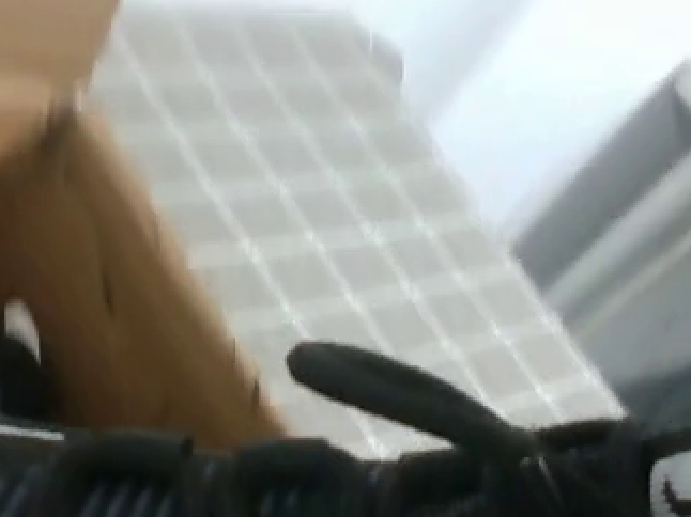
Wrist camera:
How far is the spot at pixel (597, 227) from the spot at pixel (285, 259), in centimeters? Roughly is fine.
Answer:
77 cm
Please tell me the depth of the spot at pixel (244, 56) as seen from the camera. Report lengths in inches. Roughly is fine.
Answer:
30 in
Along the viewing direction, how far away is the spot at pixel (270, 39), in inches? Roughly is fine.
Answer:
32 in
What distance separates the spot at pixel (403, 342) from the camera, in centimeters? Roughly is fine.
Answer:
67 cm
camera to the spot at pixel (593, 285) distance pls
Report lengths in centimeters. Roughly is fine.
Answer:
135 cm
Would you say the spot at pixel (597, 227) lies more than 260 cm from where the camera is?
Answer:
no
